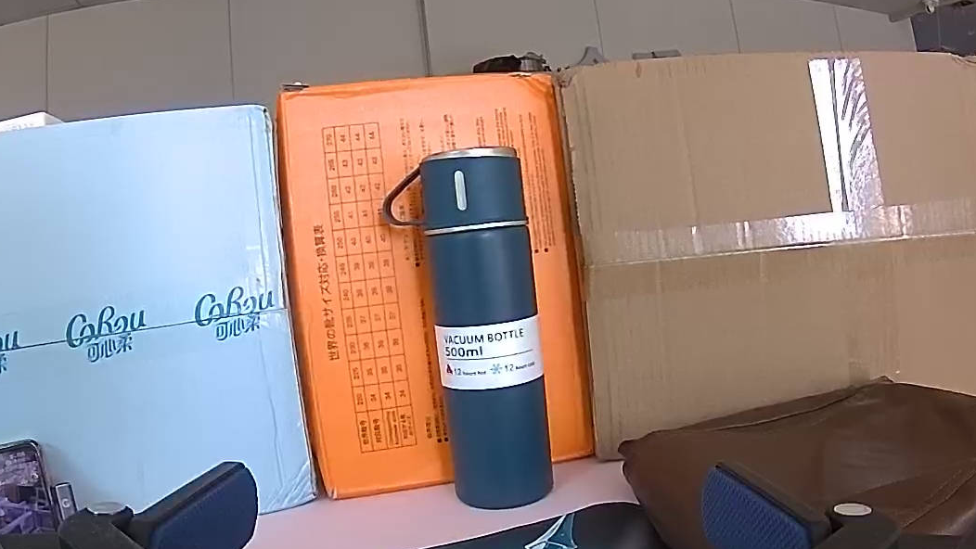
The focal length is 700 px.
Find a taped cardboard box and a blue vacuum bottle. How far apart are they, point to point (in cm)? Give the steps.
Taped cardboard box: at (789, 226), depth ~ 45.0 cm
Blue vacuum bottle: at (476, 226), depth ~ 41.2 cm
Difference across the image ~ 22.0 cm
Depth difference = 45.0 - 41.2 = 3.8 cm
Distance = sqrt(difference across the image**2 + depth difference**2) = sqrt(22.0**2 + 3.8**2) = 22.3 cm
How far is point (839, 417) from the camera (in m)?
0.386
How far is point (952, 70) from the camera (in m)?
0.429
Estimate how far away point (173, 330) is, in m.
0.420
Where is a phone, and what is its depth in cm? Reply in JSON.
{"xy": [1, 481], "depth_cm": 35.3}
